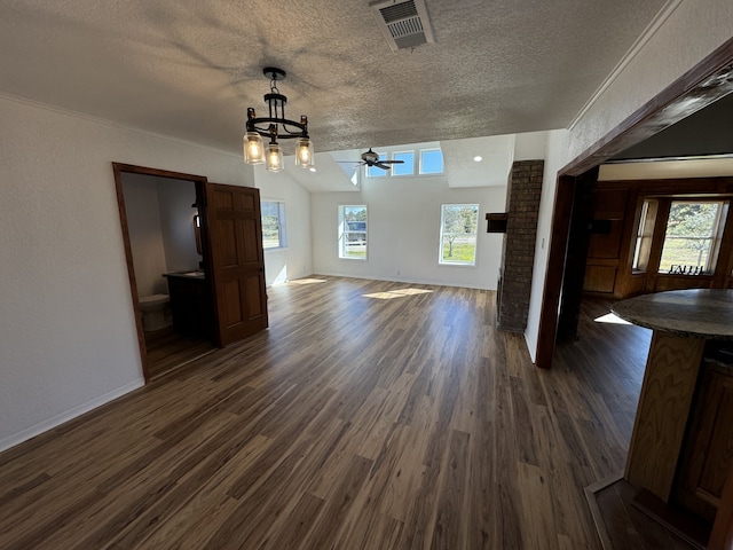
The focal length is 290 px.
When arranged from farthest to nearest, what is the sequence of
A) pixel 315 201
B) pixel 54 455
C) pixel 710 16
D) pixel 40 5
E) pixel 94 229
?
1. pixel 315 201
2. pixel 94 229
3. pixel 54 455
4. pixel 40 5
5. pixel 710 16

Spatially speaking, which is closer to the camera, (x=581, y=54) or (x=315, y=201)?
(x=581, y=54)

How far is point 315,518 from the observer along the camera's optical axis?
1.52 metres

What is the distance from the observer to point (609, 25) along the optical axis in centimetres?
127

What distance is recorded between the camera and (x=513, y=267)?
397cm

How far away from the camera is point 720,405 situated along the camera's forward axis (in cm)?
132

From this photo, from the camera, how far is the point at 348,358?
3314 mm

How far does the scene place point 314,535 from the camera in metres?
1.44

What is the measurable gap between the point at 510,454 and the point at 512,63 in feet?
7.90

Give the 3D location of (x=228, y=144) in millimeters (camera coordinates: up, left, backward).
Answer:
(1461, 1551, -3225)

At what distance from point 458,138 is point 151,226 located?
451 centimetres

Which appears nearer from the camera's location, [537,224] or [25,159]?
[25,159]

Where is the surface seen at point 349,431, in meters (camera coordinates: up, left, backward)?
(-1.18, 0.12, -2.16)

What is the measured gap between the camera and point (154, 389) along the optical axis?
2730 mm

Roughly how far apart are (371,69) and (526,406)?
109 inches

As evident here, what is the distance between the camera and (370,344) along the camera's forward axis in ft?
12.1

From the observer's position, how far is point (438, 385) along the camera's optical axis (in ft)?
9.08

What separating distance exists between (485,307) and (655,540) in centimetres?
398

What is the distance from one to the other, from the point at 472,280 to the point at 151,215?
6.33 m

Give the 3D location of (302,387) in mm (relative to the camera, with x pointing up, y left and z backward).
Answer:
(-1073, 604, -2729)

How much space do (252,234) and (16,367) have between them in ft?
7.86

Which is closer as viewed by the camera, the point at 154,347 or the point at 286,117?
the point at 286,117

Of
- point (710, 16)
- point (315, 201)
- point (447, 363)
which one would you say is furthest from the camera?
point (315, 201)
